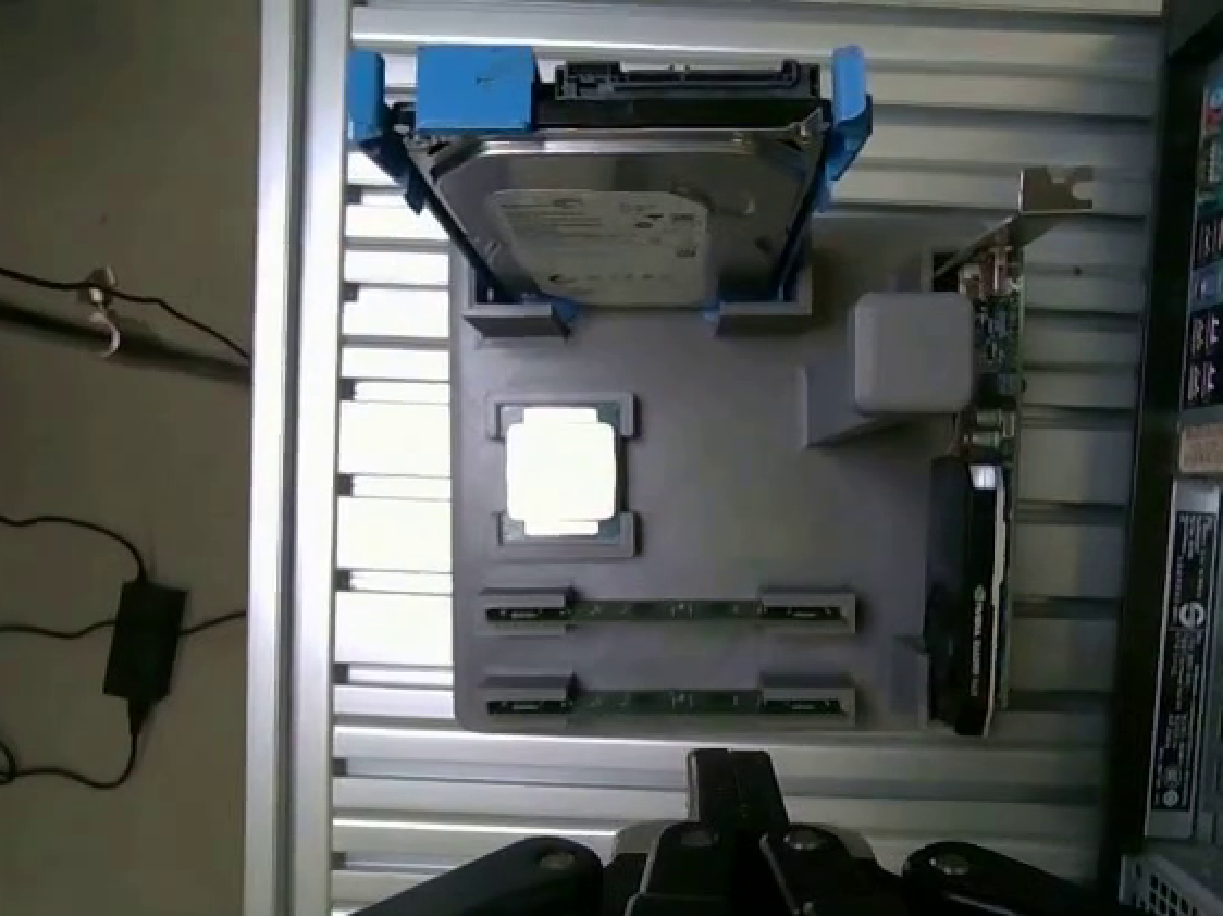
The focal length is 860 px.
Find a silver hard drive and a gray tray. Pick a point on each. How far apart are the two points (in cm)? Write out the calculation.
Silver hard drive: at (623, 207), depth ≈ 23.2 cm
Gray tray: at (708, 525), depth ≈ 34.5 cm
Gap across the image ≈ 9.0 cm
Depth gap = 34.5 − 23.2 = 11.3 cm
Total distance = √(gap across the image² + depth gap²) = √(9.0² + 11.3²) = 14.4 cm
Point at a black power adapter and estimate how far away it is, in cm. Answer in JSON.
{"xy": [144, 640], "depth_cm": 119.3}
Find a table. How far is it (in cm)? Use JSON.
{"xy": [405, 786], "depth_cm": 35.9}
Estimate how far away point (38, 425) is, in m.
1.196
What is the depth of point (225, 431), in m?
1.186
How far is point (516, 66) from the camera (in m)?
0.190
